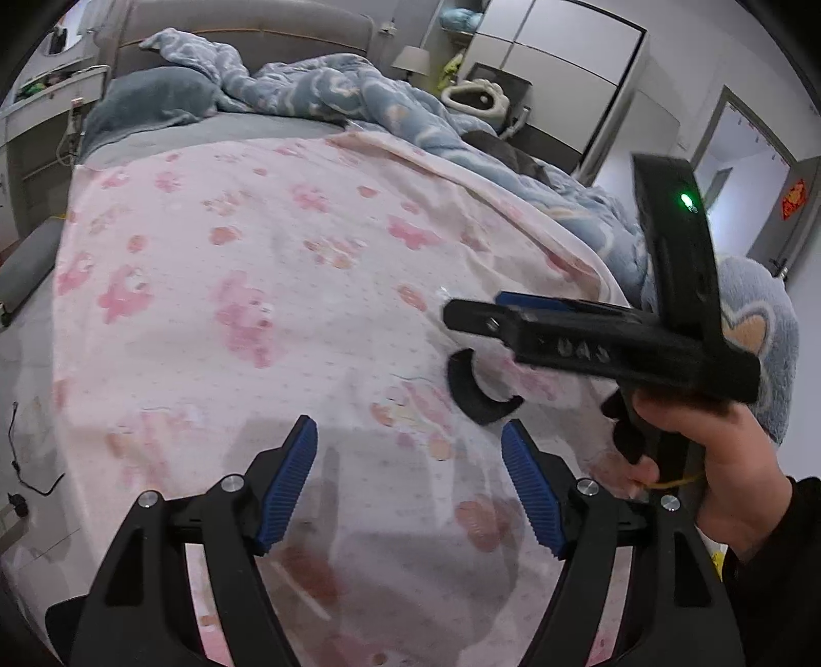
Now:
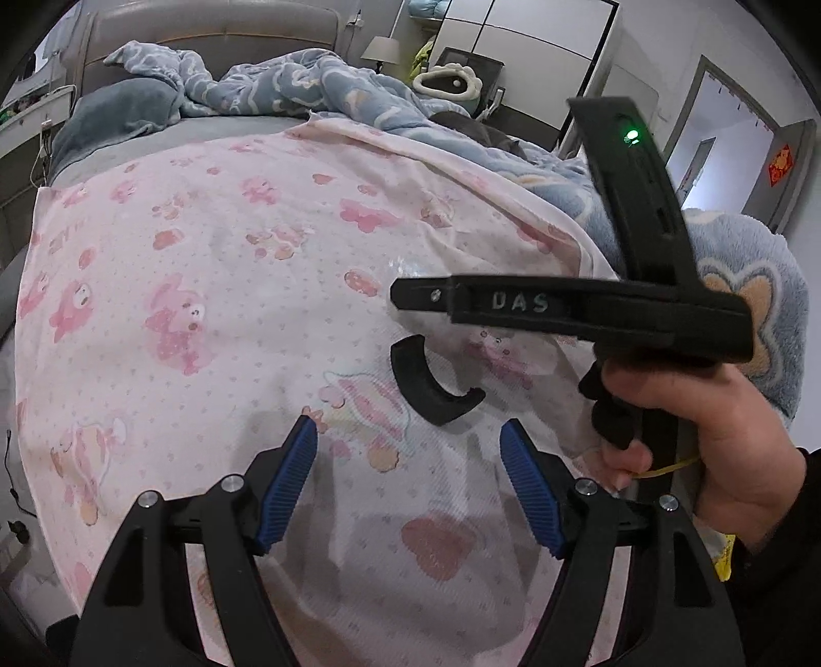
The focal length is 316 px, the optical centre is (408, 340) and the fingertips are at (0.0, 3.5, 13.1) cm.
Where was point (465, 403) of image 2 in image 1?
[504, 408]
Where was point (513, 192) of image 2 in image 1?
[544, 224]
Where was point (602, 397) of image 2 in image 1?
[622, 417]
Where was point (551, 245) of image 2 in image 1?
[575, 275]
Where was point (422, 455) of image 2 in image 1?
[469, 449]
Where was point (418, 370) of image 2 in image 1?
[465, 378]
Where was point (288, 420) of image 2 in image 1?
[361, 414]
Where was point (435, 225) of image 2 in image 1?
[475, 248]
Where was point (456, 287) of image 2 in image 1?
[520, 327]
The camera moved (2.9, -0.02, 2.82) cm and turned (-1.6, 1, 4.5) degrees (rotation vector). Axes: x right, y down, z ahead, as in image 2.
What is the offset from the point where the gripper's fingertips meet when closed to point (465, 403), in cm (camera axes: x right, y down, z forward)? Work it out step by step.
Match in image 1: (504, 408)
Lens distortion: too large to triangulate
Depth ≈ 14.3 cm
Right of the camera = (x − centre x) × depth / focal length = (465 − 408) × 14.3 / 316 = 2.6 cm
Down from the camera = (y − centre y) × depth / focal length = (403 − 340) × 14.3 / 316 = 2.9 cm
Offset = (right, down, depth) − fingertips = (2.6, 2.9, 14.3) − (0.0, 3.5, 13.1) = (2.6, -0.6, 1.2) cm
Would the fingertips close on that exact spot? maybe
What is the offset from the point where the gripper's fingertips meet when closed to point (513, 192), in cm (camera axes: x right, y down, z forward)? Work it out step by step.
Match in image 1: (544, 224)
Lens distortion: too large to triangulate
Depth ≈ 26.9 cm
Right of the camera ≈ 10.2 cm
Down from the camera ≈ -14.3 cm
Offset = (right, down, depth) − fingertips = (10.2, -14.3, 26.9) − (0.0, 3.5, 13.1) = (10.2, -17.8, 13.8) cm
Would the fingertips close on that exact spot? no
